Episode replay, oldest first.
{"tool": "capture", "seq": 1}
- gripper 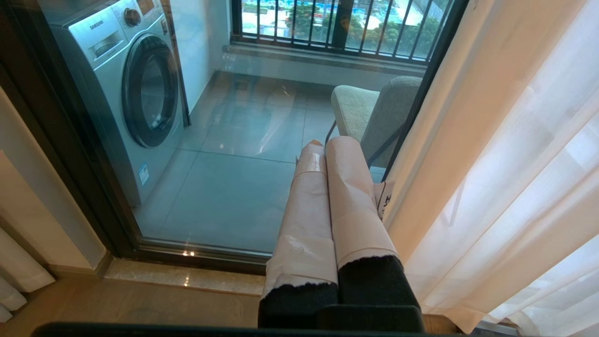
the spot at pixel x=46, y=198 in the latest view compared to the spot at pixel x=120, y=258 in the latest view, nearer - The spot at pixel x=46, y=198 in the latest view
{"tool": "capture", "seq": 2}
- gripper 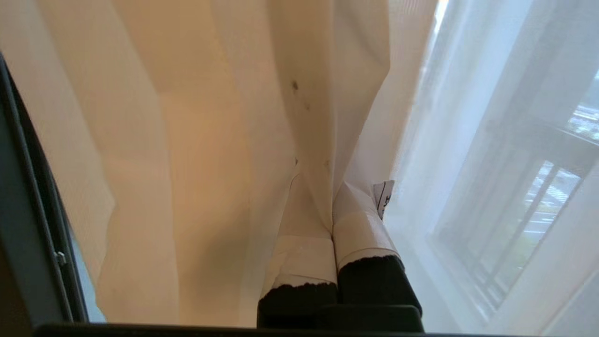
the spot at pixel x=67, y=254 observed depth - 18.1 inches
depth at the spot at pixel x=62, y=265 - 18.1 inches
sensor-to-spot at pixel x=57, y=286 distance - 18.2 inches
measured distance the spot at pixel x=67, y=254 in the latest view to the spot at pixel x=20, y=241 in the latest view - 3.2 inches
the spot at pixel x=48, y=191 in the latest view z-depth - 16.3 inches
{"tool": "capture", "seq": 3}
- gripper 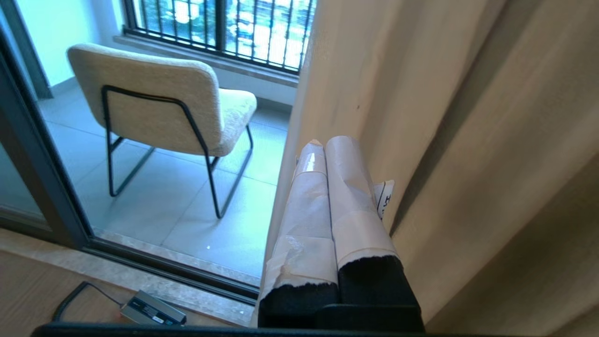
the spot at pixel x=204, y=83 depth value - 44.3 inches
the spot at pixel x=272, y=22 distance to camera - 88.1 inches
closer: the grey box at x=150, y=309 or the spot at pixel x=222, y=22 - The grey box at x=150, y=309
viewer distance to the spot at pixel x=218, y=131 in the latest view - 51.7 inches
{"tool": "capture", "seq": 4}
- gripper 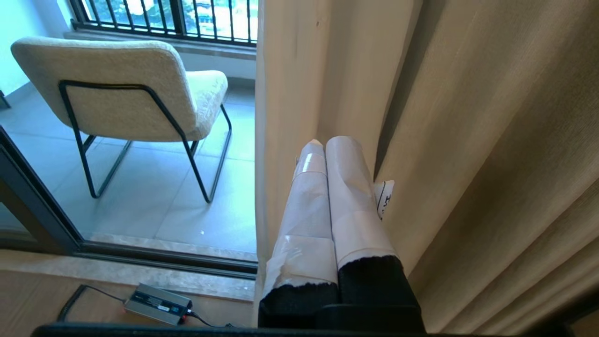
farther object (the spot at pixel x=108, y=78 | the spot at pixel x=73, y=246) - The spot at pixel x=73, y=246
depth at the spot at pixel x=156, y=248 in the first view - 50.4 inches
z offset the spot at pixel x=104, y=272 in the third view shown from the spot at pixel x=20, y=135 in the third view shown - 13.5 inches
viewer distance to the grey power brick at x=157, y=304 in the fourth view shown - 45.0 inches
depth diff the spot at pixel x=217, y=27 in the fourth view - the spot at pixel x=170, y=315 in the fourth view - 46.5 inches
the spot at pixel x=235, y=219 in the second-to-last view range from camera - 66.5 inches
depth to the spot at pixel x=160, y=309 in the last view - 44.7 inches
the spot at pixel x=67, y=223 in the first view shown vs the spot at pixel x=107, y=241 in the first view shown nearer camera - The spot at pixel x=67, y=223 in the first view shown
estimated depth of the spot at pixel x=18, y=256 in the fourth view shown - 49.8 inches
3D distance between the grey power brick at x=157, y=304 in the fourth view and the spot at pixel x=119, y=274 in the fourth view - 10.7 inches
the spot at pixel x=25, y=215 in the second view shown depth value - 15.4 inches
